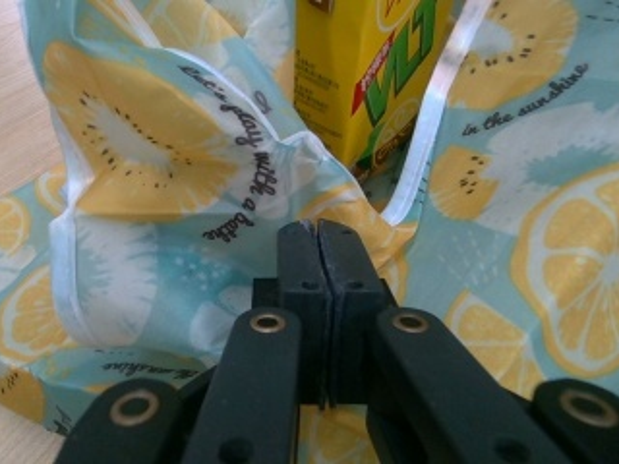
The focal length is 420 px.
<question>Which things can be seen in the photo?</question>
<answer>The photo shows a fruit-patterned bag or cloth, a drink carton, a black gripper and part of a pale wooden surface.</answer>
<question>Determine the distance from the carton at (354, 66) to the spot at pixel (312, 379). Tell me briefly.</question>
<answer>Estimated: 114 mm.</answer>
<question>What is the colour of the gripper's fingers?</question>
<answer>Black</answer>
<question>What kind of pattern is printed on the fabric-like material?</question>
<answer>It is printed with slices of fruit and short lines of cursive text.</answer>
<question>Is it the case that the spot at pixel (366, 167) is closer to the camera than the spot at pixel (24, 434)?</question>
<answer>No</answer>
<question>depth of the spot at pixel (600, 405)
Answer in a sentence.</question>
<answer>The camera is 59 mm from the spot at pixel (600, 405).</answer>
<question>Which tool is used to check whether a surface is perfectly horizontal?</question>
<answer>A spirit level</answer>
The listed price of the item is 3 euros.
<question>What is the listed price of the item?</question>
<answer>3 euros</answer>
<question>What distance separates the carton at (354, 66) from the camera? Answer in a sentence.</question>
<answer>The depth is 152 mm.</answer>
